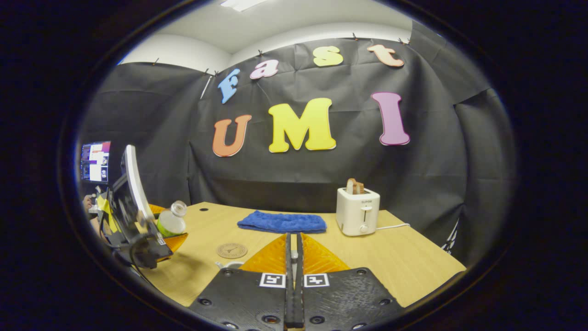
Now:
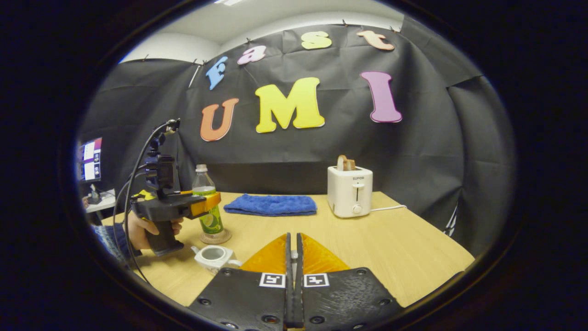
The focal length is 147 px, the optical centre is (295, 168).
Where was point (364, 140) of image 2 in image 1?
[373, 162]
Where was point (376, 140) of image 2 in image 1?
[384, 162]
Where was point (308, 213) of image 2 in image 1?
[318, 231]
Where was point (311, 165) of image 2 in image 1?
[321, 185]
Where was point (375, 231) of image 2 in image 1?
[379, 250]
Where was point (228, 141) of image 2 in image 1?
[240, 158]
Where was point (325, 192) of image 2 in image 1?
[334, 211]
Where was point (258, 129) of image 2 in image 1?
[271, 149]
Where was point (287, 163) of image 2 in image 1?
[299, 183]
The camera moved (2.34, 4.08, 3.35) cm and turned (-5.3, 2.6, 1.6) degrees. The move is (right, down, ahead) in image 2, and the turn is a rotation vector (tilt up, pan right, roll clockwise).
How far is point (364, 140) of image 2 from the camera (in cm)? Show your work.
Same point in image 1: (373, 162)
Lens distortion: too large to triangulate
Depth ≈ 56.4 cm
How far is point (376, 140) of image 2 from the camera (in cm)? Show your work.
Same point in image 1: (384, 162)
Lens distortion: too large to triangulate
Depth ≈ 54.5 cm
